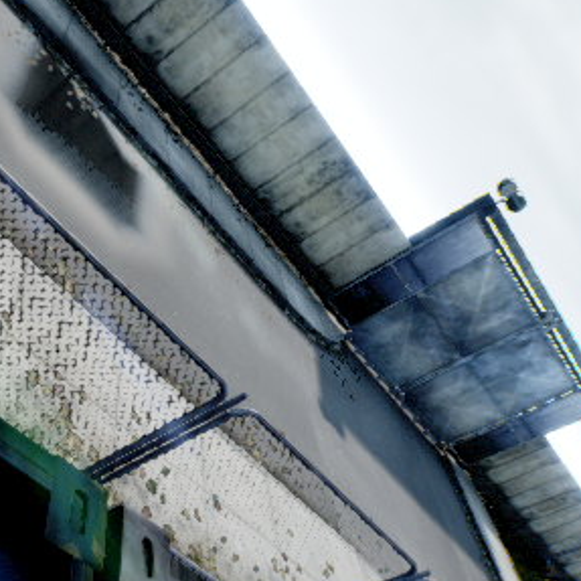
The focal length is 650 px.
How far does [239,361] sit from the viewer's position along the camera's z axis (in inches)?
527

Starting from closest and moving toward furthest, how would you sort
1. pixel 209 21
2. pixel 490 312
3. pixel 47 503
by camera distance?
pixel 47 503, pixel 209 21, pixel 490 312

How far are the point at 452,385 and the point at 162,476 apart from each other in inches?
781

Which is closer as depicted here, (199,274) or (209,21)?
(199,274)

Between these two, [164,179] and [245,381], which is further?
[164,179]

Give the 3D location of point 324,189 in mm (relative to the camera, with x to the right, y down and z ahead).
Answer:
(878, -3098, 20260)

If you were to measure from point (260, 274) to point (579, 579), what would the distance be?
28.8m

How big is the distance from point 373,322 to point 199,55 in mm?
11333

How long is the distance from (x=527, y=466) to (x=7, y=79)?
89.7 ft

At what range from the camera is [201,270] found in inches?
562

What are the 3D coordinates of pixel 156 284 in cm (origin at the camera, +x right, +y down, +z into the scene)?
(-250, -12, 1166)

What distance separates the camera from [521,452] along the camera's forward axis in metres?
30.0

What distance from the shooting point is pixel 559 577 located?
36.8m

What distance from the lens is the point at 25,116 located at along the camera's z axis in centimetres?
1039

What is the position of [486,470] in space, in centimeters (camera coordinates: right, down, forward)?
(807, 774, 3047)

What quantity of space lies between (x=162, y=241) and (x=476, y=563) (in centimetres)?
1628

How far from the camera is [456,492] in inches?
1050

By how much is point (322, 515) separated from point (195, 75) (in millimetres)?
11530

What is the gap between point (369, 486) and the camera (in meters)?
16.8

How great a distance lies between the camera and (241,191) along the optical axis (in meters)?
19.7

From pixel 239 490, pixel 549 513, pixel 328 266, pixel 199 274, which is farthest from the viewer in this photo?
pixel 549 513

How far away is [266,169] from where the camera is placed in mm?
19468

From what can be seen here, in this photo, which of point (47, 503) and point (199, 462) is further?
point (199, 462)
